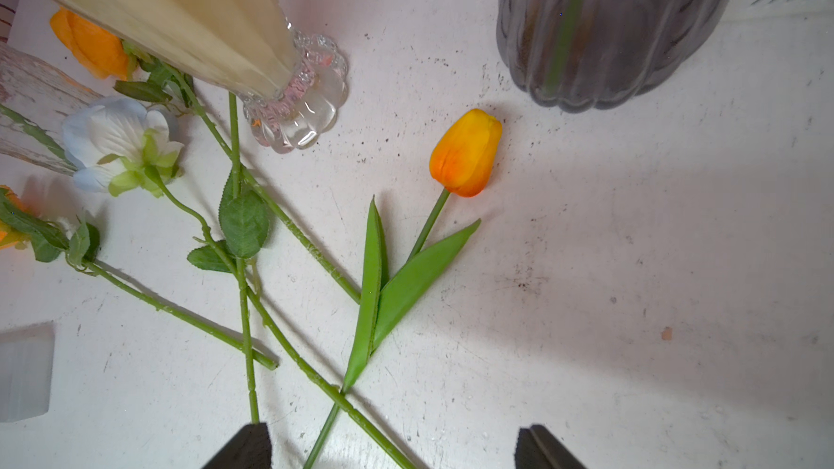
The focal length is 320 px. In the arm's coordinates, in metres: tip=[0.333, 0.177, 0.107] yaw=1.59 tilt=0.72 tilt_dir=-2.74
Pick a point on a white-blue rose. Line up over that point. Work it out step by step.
White-blue rose: pixel (118, 141)
Going straight down, the gripper lands at: (453, 389)
Error right in the picture ≈ -0.253 m
Error up in the picture ≈ 0.168 m
Picture right, in the arm's axes = (cos(yaw), sin(yaw)) = (cos(1.59), sin(1.59)) = (-0.019, 1.000)
Picture up, in the arm's axes = (-sin(yaw), cos(yaw)) = (-1.000, -0.019)
Move = error right × picture right + error up × picture up = -0.253 × (-0.019, 1.000) + 0.168 × (-1.000, -0.019) = (-0.163, -0.256) m
Target = tip + move = (0.333, 0.177) + (-0.163, -0.256) = (0.170, -0.079) m
Distance to move = √((-0.163)² + (-0.256)²) = 0.303 m
Lined up already (within 0.02 m)? 0.303 ≥ 0.02, so no
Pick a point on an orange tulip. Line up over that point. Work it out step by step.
Orange tulip: pixel (463, 157)
Going straight down, the gripper lands at: (453, 389)
Error right in the picture ≈ 0.014 m
Error up in the picture ≈ 0.120 m
Picture right, in the arm's axes = (cos(yaw), sin(yaw)) = (cos(1.59), sin(1.59)) = (-0.019, 1.000)
Picture up, in the arm's axes = (-sin(yaw), cos(yaw)) = (-1.000, -0.019)
Move = error right × picture right + error up × picture up = 0.014 × (-0.019, 1.000) + 0.120 × (-1.000, -0.019) = (-0.120, 0.012) m
Target = tip + move = (0.333, 0.177) + (-0.120, 0.012) = (0.213, 0.189) m
Distance to move = √((-0.120)² + 0.012²) = 0.121 m
Lined up already (within 0.02 m)? 0.121 ≥ 0.02, so no
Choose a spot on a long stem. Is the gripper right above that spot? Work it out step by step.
Long stem: pixel (96, 267)
Going straight down, the gripper lands at: (453, 389)
Error right in the picture ≈ -0.345 m
Error up in the picture ≈ 0.087 m
Picture right, in the arm's axes = (cos(yaw), sin(yaw)) = (cos(1.59), sin(1.59)) = (-0.019, 1.000)
Picture up, in the arm's axes = (-sin(yaw), cos(yaw)) = (-1.000, -0.019)
Move = error right × picture right + error up × picture up = -0.345 × (-0.019, 1.000) + 0.087 × (-1.000, -0.019) = (-0.080, -0.347) m
Target = tip + move = (0.333, 0.177) + (-0.080, -0.347) = (0.253, -0.170) m
Distance to move = √((-0.080)² + (-0.347)²) = 0.356 m
Lined up (within 0.02 m)? 0.356 ≥ 0.02, so no
